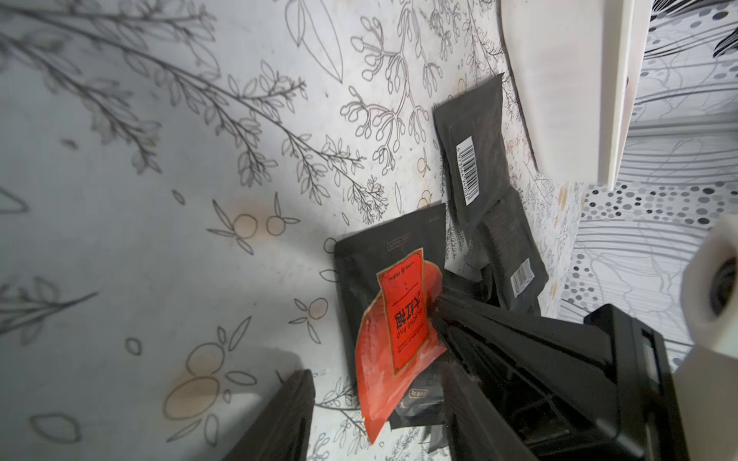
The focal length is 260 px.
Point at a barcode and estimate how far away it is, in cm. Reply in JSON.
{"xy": [465, 148], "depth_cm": 15.0}
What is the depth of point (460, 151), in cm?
14.9
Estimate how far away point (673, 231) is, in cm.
59.3
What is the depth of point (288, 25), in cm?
7.5
